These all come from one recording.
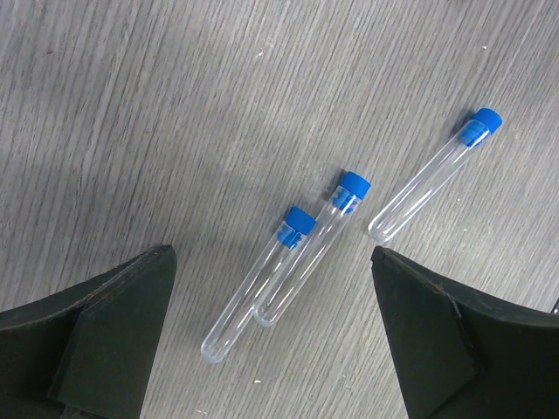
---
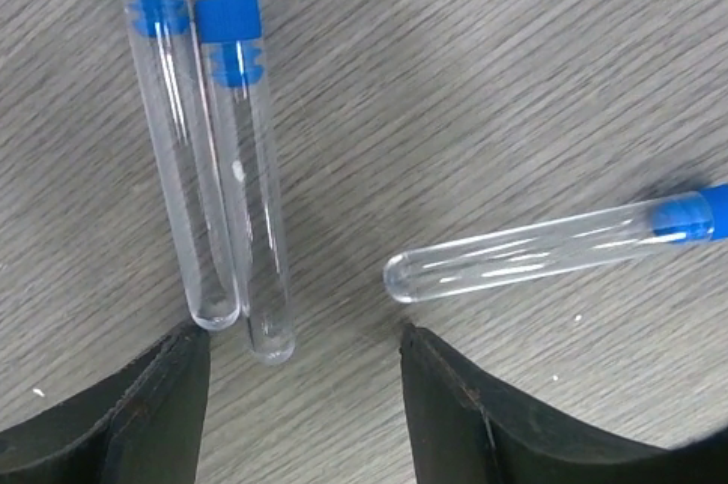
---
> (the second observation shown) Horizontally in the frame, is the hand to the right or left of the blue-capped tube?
Right
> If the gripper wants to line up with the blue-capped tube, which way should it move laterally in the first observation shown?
Right
